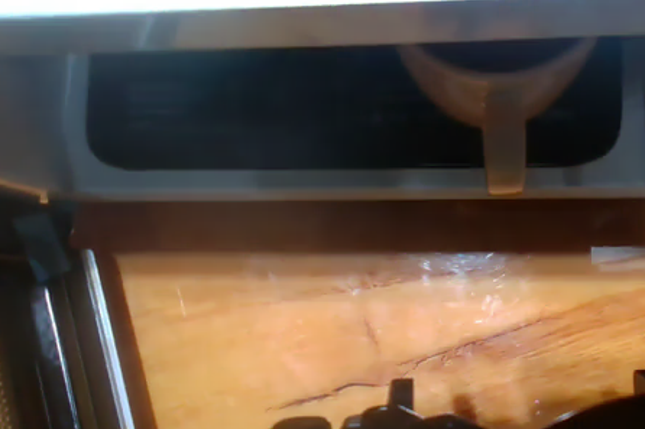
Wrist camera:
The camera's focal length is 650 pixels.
<question>What's the minimum gripper opening that fits around the handle?</question>
<answer>1.5cm</answer>
